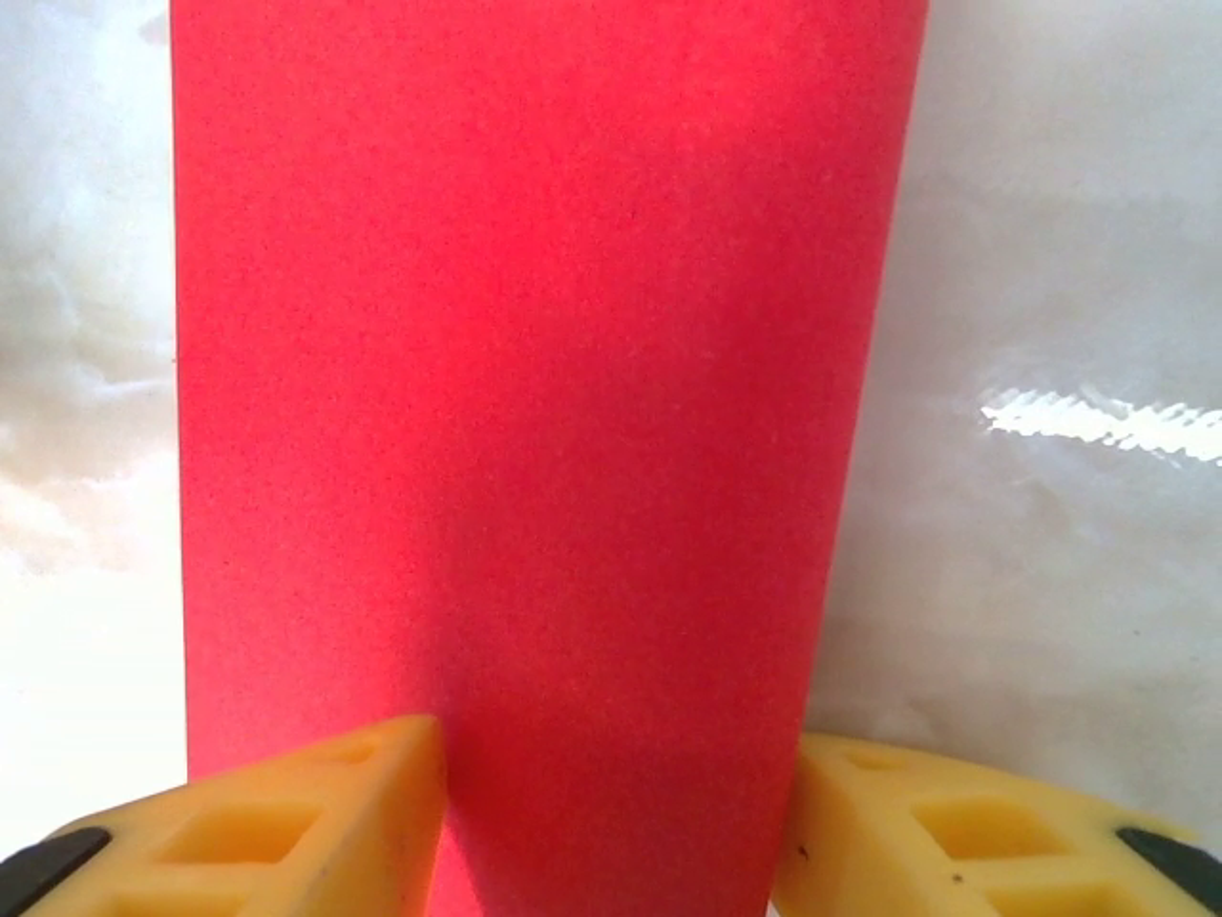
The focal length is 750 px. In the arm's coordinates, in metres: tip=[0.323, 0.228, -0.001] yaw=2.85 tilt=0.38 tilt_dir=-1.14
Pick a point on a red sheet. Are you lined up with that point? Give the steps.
Red sheet: pixel (527, 262)
Where the gripper would land: (616, 750)
Gap right in the picture ~ -0.007 m
Gap up in the picture ~ 0.057 m
Picture right, in the arm's axes = (cos(yaw), sin(yaw)) = (cos(2.85), sin(2.85)) = (-0.958, 0.287)
Picture up, in the arm's axes = (-sin(yaw), cos(yaw)) = (-0.287, -0.958)
Move = gap right * picture right + gap up * picture up = -0.007 * (-0.958, 0.287) + 0.057 * (-0.287, -0.958) = (-0.010, -0.057) m
Goal = tip + move = (0.323, 0.228) + (-0.010, -0.057) = (0.313, 0.171) m
Distance to move = sqrt((-0.010)**2 + (-0.057)**2) = 0.058 m
Lined up (within 0.02 m)? 0.058 >= 0.02, so no
